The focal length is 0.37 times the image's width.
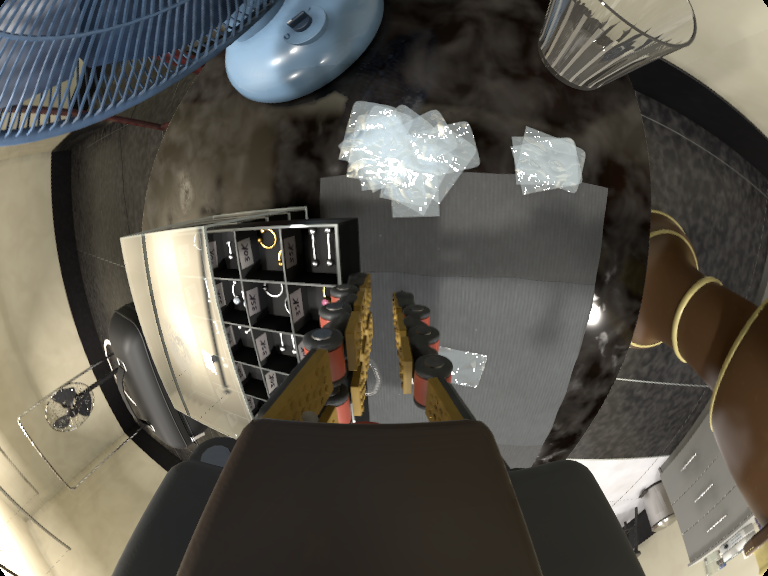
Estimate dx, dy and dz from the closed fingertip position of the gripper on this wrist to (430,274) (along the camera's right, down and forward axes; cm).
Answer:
(5.1, -3.2, 13.8)

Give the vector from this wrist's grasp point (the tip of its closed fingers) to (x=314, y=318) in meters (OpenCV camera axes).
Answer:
(-0.050, 0.005, 0.040)

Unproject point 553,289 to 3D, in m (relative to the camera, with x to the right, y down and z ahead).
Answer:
(0.183, 0.002, 0.273)

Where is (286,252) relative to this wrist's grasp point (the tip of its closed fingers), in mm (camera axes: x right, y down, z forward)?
(-60, -40, 4)

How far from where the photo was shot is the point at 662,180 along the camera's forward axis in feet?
2.286

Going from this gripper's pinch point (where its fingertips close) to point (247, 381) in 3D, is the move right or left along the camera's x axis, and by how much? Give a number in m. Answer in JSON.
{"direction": "left", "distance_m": 0.131}

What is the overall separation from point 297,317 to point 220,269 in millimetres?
85

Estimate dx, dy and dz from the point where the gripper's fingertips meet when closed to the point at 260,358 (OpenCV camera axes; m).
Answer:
(-0.097, 0.038, 0.040)

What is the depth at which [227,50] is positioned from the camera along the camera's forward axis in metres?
0.229

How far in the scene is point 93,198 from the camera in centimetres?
163.4

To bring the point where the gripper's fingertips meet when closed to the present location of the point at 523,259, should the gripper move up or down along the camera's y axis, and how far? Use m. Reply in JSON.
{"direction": "up", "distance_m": 0.047}

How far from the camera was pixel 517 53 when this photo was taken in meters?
0.202

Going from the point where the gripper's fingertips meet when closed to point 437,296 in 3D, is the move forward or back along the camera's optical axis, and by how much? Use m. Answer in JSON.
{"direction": "forward", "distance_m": 0.143}

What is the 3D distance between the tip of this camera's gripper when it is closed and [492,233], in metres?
0.170

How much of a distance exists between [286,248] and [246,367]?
0.468 feet

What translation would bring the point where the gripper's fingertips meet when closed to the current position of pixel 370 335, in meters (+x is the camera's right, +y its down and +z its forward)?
(-0.007, 0.011, 0.004)

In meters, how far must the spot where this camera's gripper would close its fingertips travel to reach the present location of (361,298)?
0.034

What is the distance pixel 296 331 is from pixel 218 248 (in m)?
0.098

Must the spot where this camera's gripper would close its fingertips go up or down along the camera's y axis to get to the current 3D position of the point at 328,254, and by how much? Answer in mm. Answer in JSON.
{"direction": "up", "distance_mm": 39}

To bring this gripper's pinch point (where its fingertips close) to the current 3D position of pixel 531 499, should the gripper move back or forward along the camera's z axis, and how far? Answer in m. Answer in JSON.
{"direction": "back", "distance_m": 0.133}
